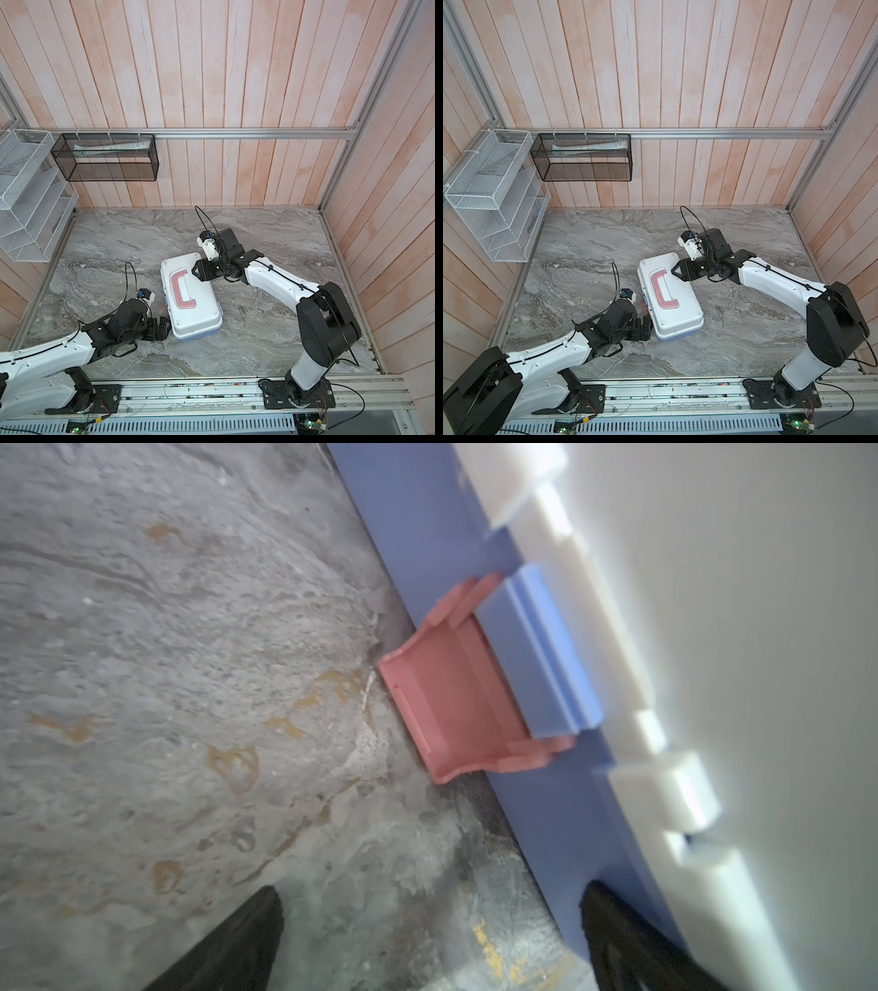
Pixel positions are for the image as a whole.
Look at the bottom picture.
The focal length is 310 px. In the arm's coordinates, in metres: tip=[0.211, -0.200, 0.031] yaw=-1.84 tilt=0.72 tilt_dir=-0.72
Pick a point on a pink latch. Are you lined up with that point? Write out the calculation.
Pink latch: at (456, 699)
Spot straight below the gripper: (405, 881)
Gap right in the image ≈ 0.006 m
Gap up in the image ≈ 0.058 m
Image right, in the arm's axes = (cos(yaw), sin(yaw)) = (cos(-1.84), sin(-1.84)) = (-0.266, -0.964)
Image up, in the arm's axes = (-sin(yaw), cos(yaw)) = (0.964, -0.266)
Move = gap right * image right + gap up * image up = 0.006 * (-0.266, -0.964) + 0.058 * (0.964, -0.266) = (0.054, -0.021) m
Target = tip + move = (0.211, -0.200) + (0.054, -0.021) = (0.265, -0.221) m
Distance to move = sqrt(0.054^2 + (-0.021)^2) = 0.058 m
Lined up (within 0.02 m)? 0.058 >= 0.02, so no
